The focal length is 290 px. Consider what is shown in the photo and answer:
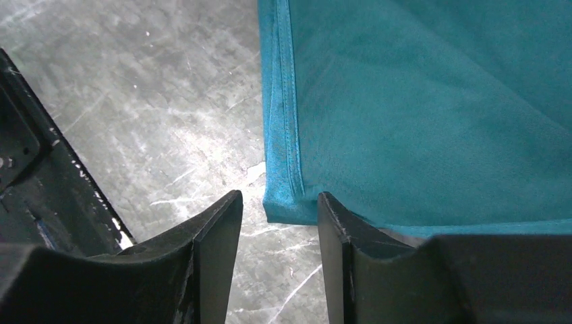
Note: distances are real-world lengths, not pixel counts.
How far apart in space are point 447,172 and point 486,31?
93 mm

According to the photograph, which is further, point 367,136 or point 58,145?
point 58,145

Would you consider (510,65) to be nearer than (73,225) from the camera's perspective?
Yes

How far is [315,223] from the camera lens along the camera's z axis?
20.2cm

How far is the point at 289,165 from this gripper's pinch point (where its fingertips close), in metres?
0.055

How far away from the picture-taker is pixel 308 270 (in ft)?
0.678

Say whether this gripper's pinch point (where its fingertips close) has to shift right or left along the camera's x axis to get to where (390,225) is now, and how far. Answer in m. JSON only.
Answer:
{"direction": "right", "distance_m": 0.069}

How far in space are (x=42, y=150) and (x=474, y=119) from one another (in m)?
0.340

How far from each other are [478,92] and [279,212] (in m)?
0.148

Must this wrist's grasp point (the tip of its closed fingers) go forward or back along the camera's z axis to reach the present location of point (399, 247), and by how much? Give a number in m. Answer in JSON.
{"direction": "back", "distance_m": 0.076}

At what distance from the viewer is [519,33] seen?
7.11 inches

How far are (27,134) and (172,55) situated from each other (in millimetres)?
149

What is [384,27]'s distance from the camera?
0.196 metres

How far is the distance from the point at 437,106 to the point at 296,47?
0.103m

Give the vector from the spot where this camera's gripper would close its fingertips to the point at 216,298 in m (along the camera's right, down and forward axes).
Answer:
(-0.019, 0.027, -0.054)

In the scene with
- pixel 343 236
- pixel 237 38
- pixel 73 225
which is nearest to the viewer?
pixel 343 236

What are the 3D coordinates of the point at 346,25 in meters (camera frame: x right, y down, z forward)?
(0.038, -0.093, 0.200)

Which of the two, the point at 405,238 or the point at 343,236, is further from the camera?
the point at 405,238

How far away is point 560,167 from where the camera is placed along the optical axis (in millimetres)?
171

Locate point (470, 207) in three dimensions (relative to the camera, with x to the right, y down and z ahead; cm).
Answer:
(11.1, 2.9, 18.0)

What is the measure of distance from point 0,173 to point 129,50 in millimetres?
162

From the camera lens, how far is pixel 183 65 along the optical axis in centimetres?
23.2

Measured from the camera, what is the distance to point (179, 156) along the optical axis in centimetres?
23.1

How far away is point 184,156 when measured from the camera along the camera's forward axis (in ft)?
0.754

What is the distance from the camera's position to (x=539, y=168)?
6.82 inches

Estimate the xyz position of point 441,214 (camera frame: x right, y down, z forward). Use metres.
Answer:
(0.094, 0.034, 0.183)

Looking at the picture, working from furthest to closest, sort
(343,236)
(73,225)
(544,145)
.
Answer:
(73,225), (544,145), (343,236)
